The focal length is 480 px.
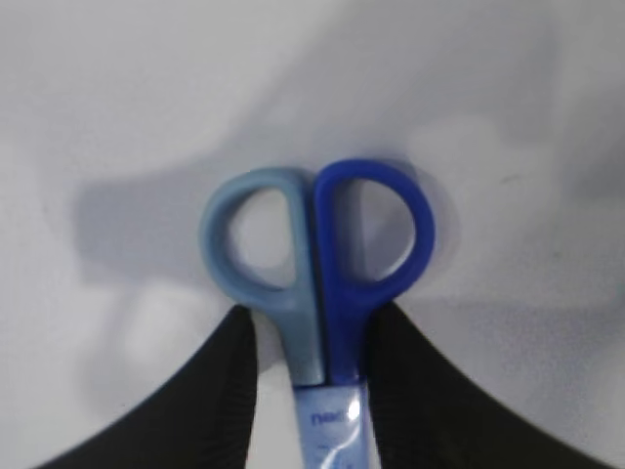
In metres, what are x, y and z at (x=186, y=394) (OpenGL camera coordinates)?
(-0.021, -0.029, -0.078)

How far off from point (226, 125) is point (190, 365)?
0.05 meters

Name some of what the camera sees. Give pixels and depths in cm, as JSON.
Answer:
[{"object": "blue plastic scissors", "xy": [322, 322], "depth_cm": 11.1}]

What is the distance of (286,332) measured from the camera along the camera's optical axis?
112 millimetres

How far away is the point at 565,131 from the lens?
10.5cm

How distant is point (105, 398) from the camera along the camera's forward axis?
124mm

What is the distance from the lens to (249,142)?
0.11 meters

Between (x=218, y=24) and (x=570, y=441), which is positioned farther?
(x=570, y=441)

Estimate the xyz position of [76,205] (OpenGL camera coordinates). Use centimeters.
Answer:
(-5.4, 0.2, -11.0)

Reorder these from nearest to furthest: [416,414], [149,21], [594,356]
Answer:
[416,414]
[149,21]
[594,356]

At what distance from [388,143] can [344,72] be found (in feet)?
0.06

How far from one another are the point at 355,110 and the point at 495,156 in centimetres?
3.3

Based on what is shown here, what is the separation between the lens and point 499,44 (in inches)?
3.96

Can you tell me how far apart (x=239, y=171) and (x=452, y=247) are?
5.2cm

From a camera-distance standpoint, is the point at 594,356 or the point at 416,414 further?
the point at 594,356

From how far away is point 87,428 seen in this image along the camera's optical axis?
0.13 m

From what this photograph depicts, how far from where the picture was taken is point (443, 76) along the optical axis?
10.2 centimetres

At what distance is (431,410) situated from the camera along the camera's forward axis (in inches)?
2.87
